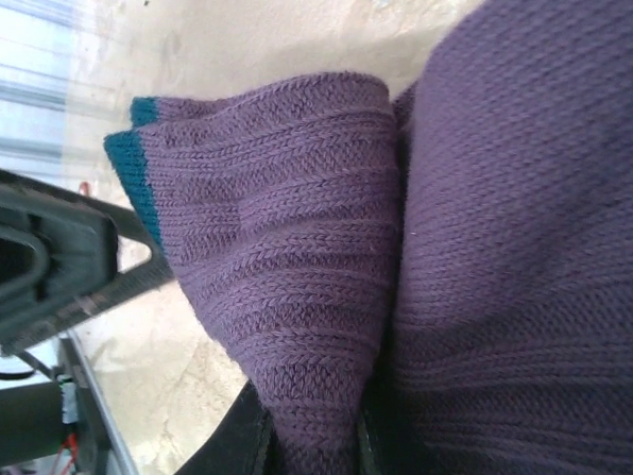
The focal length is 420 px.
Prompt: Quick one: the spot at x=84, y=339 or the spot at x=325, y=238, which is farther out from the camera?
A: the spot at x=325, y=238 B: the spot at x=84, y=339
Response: B

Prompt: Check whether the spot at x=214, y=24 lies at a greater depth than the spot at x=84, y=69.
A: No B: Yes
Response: A

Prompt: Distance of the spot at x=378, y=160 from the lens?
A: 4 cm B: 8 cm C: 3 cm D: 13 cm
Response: B

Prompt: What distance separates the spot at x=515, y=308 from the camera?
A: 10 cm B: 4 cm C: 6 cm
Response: C

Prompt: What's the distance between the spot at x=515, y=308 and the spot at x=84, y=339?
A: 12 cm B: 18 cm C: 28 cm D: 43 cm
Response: D

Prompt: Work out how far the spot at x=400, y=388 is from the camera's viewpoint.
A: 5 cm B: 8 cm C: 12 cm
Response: B

